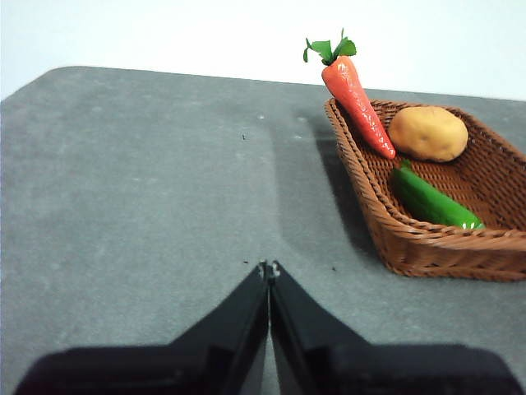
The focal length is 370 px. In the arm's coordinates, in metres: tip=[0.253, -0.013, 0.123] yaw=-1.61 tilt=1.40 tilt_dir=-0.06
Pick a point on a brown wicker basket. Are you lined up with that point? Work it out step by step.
Brown wicker basket: pixel (426, 242)
Going straight down, the gripper lands: below the image
Gap right in the image ≈ 0.113 m
Gap up in the image ≈ 0.103 m
Image right, in the arm's axes = (cos(yaw), sin(yaw)) = (cos(-1.61), sin(-1.61)) = (-0.039, -0.999)
Image up, in the arm's axes = (-sin(yaw), cos(yaw)) = (0.999, -0.039)
Move = gap right × image right + gap up × image up = 0.113 × (-0.039, -0.999) + 0.103 × (0.999, -0.039) = (0.098, -0.117) m
Target = tip + move = (0.253, -0.013) + (0.098, -0.117) = (0.351, -0.130) m
Length of the move = √(0.098² + (-0.117)²) = 0.153 m
Lined up (within 0.02 m)? 0.153 ≥ 0.02, so no
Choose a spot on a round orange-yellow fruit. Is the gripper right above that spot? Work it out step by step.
Round orange-yellow fruit: pixel (426, 132)
Going straight down, the gripper lands: below the image
Gap right in the image ≈ 0.192 m
Gap up in the image ≈ 0.319 m
Image right, in the arm's axes = (cos(yaw), sin(yaw)) = (cos(-1.61), sin(-1.61)) = (-0.039, -0.999)
Image up, in the arm's axes = (-sin(yaw), cos(yaw)) = (0.999, -0.039)
Move = gap right × image right + gap up × image up = 0.192 × (-0.039, -0.999) + 0.319 × (0.999, -0.039) = (0.311, -0.204) m
Target = tip + move = (0.253, -0.013) + (0.311, -0.204) = (0.564, -0.217) m
Length of the move = √(0.311² + (-0.204)²) = 0.372 m
Lined up (within 0.02 m)? 0.372 ≥ 0.02, so no
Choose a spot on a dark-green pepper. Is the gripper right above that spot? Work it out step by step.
Dark-green pepper: pixel (431, 201)
Going straight down, the gripper lands: below the image
Gap right in the image ≈ 0.155 m
Gap up in the image ≈ 0.188 m
Image right, in the arm's axes = (cos(yaw), sin(yaw)) = (cos(-1.61), sin(-1.61)) = (-0.039, -0.999)
Image up, in the arm's axes = (-sin(yaw), cos(yaw)) = (0.999, -0.039)
Move = gap right × image right + gap up × image up = 0.155 × (-0.039, -0.999) + 0.188 × (0.999, -0.039) = (0.182, -0.162) m
Target = tip + move = (0.253, -0.013) + (0.182, -0.162) = (0.435, -0.175) m
Length of the move = √(0.182² + (-0.162)²) = 0.244 m
Lined up (within 0.02 m)? 0.244 ≥ 0.02, so no
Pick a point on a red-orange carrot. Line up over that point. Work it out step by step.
Red-orange carrot: pixel (357, 103)
Going straight down, the gripper lands: below the image
Gap right in the image ≈ 0.112 m
Gap up in the image ≈ 0.354 m
Image right, in the arm's axes = (cos(yaw), sin(yaw)) = (cos(-1.61), sin(-1.61)) = (-0.039, -0.999)
Image up, in the arm's axes = (-sin(yaw), cos(yaw)) = (0.999, -0.039)
Move = gap right × image right + gap up × image up = 0.112 × (-0.039, -0.999) + 0.354 × (0.999, -0.039) = (0.349, -0.126) m
Target = tip + move = (0.253, -0.013) + (0.349, -0.126) = (0.602, -0.139) m
Length of the move = √(0.349² + (-0.126)²) = 0.371 m
Lined up before moving (within 0.02 m)? 0.371 ≥ 0.02, so no
